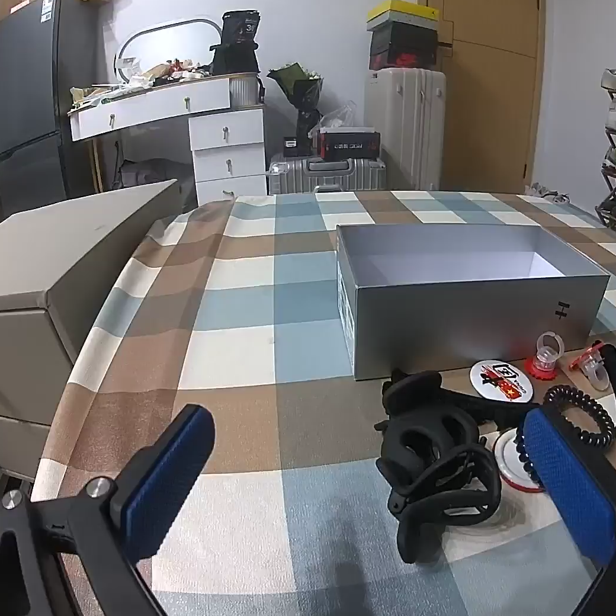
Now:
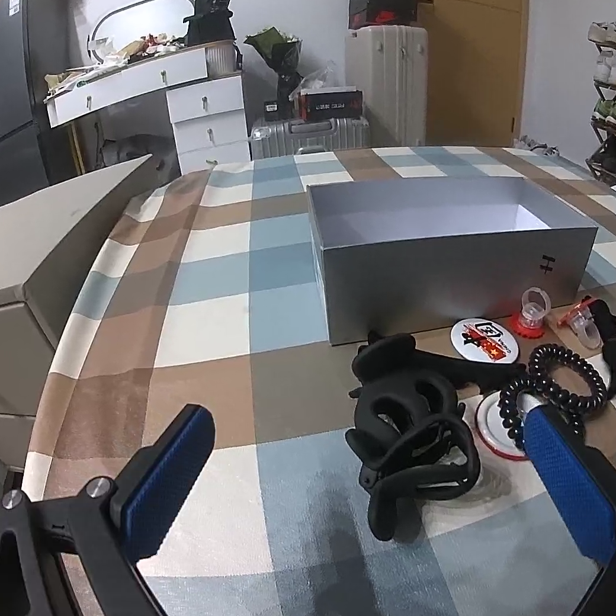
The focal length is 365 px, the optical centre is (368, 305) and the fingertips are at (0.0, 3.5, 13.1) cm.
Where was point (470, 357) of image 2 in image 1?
[488, 396]
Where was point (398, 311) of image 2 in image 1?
[421, 350]
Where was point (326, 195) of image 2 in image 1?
[355, 235]
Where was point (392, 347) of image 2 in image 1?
[421, 383]
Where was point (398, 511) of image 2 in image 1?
[421, 536]
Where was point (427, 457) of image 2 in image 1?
[450, 486]
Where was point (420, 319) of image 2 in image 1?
[440, 359]
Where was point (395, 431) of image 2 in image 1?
[421, 462]
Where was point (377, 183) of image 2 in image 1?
[400, 226]
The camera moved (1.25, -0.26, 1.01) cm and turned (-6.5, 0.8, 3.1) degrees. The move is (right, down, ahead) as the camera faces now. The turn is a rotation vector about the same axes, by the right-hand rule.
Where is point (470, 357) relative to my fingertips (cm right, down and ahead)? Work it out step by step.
In image 1: (488, 396)
Lens distortion: too large to triangulate
Estimated depth ≈ 19.6 cm
Right of the camera ≈ 5.7 cm
Down from the camera ≈ 2.9 cm
Offset = (right, down, depth) − fingertips = (5.7, 2.9, 19.6) − (0.0, 3.5, 13.1) = (5.7, -0.6, 6.5) cm
Between the fingers? no
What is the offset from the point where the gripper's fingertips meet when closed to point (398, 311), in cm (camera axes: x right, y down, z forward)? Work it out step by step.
In image 1: (421, 350)
Lens distortion: small
With the camera's turn undone = (421, 350) rotated by (6.5, -0.8, -3.1) degrees = (417, 306)
Disparity in x = 417 − 398 = 19 px
Pixels from centre = 417 − 368 = 49 px
Depth = (focal length × move right − pixels from centre × move ahead) ÷ disparity = (365 × 1.25 − 49 × 1.01) ÷ 19 = (456.25 − 49.49) ÷ 19 = 406.76 ÷ 19 = 21.4 cm
Right of the camera = (x − centre x) × depth ÷ focal length = (398 − 368) × 21.4 ÷ 365 = 1.8 cm
Down from the camera = (y − centre y) × depth ÷ focal length = (311 − 305) × 21.4 ÷ 365 = 0.4 cm
Offset = (right, down, depth) − fingertips = (1.8, 0.4, 21.4) − (0.0, 3.5, 13.1) = (1.8, -3.1, 8.3) cm
Between the fingers? no
